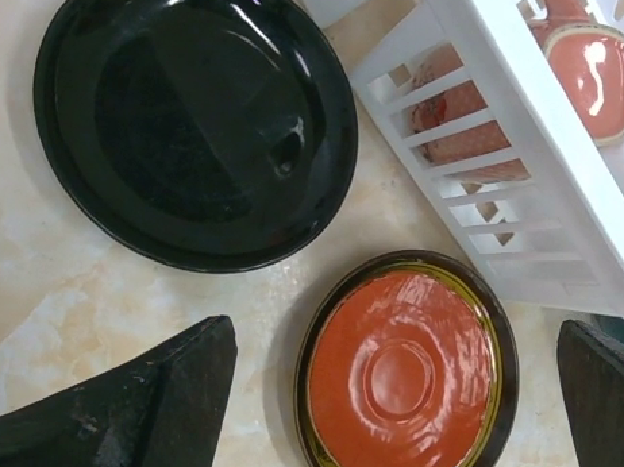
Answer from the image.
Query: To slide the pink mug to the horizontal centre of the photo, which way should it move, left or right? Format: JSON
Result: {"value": "left"}
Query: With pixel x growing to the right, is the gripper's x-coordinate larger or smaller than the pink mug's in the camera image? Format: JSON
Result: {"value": "smaller"}
